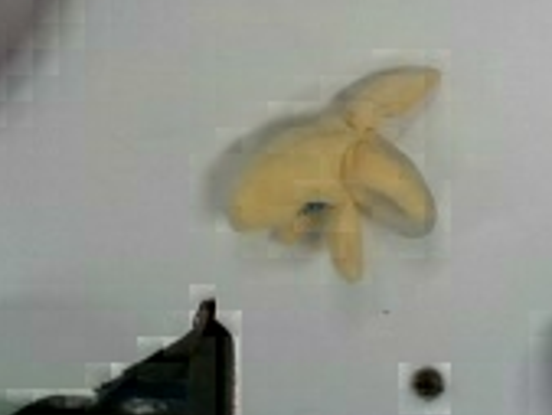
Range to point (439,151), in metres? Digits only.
0.483
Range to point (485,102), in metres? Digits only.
0.484
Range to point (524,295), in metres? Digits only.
0.483
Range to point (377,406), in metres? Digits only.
0.482
